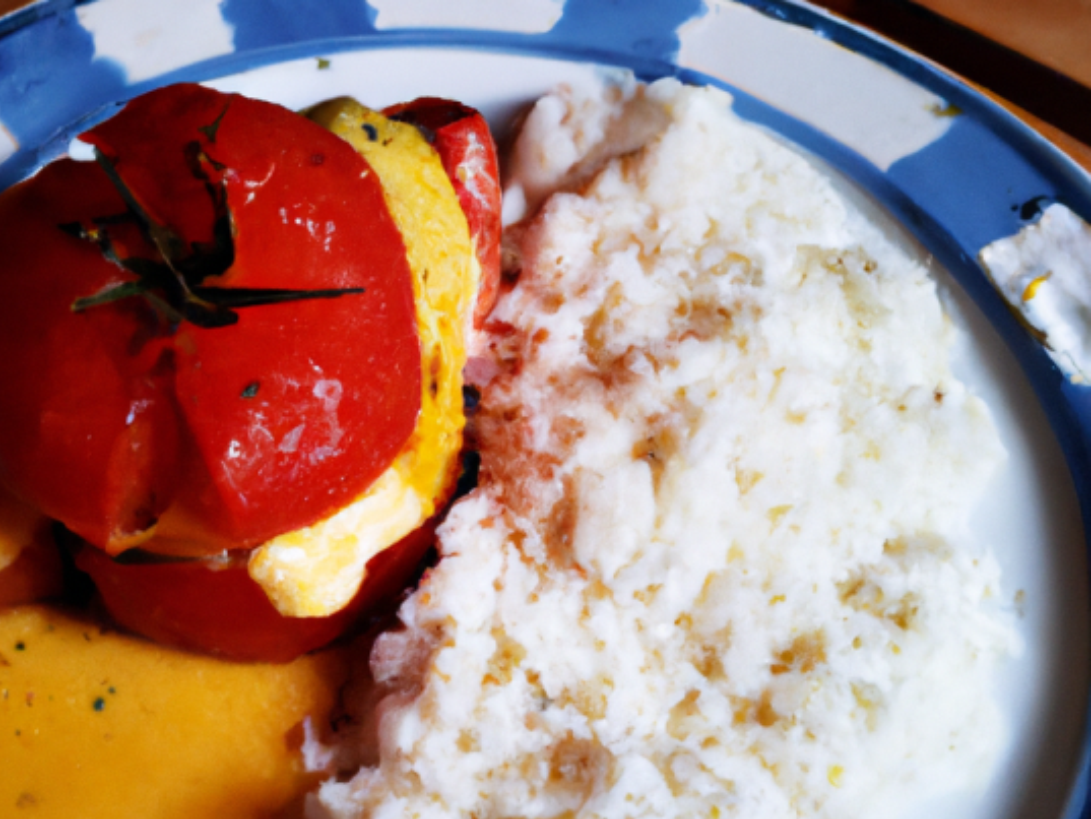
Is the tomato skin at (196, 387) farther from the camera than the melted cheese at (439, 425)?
No
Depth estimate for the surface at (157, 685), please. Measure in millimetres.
216 millimetres
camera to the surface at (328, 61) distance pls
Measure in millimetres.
238 millimetres
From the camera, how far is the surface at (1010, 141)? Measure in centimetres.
23.4 centimetres
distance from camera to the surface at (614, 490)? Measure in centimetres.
19.8 centimetres
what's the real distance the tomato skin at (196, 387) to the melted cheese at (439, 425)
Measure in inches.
1.9 inches
